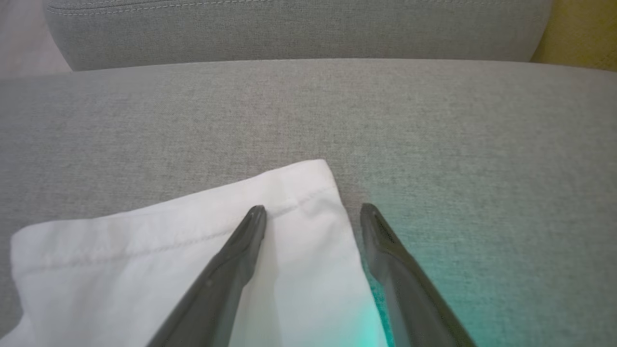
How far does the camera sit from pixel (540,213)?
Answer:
100 millimetres
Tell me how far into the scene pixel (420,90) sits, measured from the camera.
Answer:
130 millimetres
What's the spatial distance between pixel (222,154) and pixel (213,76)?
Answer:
61 millimetres
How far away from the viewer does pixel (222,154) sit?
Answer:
120 millimetres
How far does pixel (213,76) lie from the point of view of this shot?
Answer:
147 millimetres
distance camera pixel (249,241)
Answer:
87 millimetres
